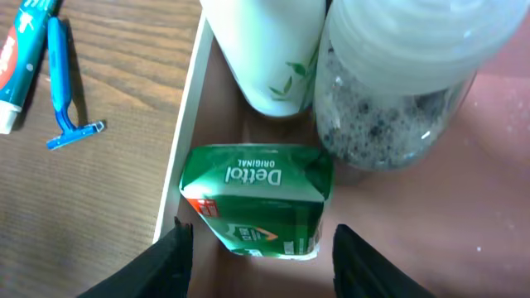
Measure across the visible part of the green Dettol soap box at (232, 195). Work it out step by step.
Real size ≈ 4.9 cm
Edges: (181, 191), (325, 205)
Size in pixels = sqrt((325 - 181)^2 + (205 - 191)^2) = 145 px
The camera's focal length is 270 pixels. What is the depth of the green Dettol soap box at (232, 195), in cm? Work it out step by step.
Distance from the camera = focal length * real size / size in pixels = 270 * 4.9 / 145 = 9.1 cm
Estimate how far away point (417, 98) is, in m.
0.072
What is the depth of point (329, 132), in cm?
9.0
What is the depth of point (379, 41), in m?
0.063
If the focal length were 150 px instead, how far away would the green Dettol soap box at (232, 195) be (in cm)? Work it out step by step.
Distance from the camera = focal length * real size / size in pixels = 150 * 4.9 / 145 = 5.1 cm
